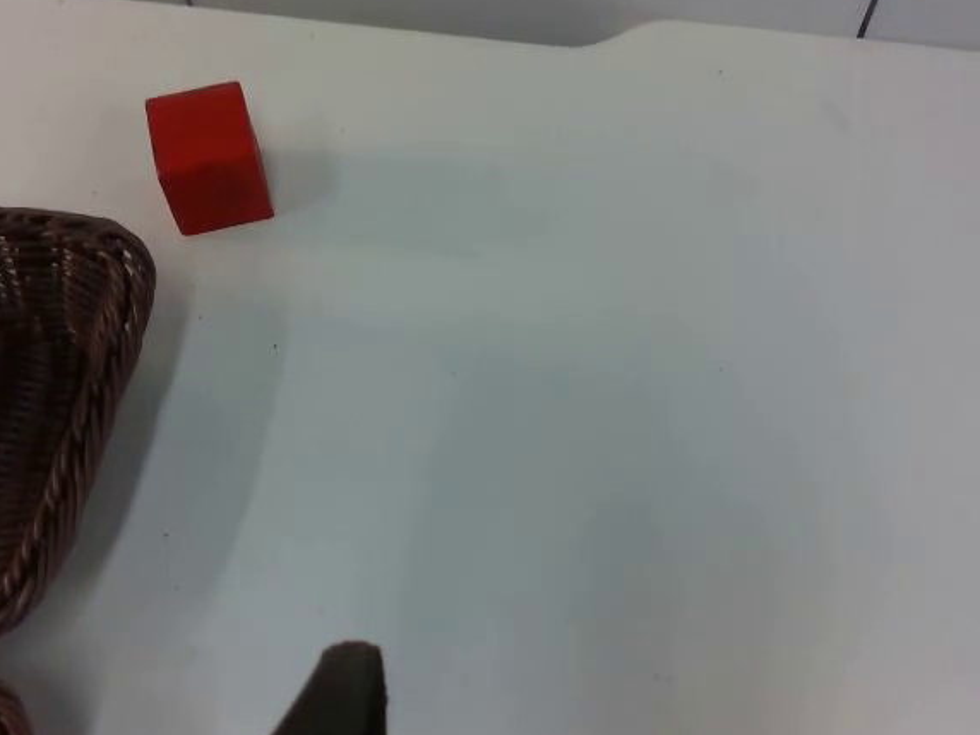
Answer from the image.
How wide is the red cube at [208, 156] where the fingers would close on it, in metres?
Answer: Looks like 0.049 metres.
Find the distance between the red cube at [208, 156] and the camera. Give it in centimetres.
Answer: Looks like 50.4 centimetres.
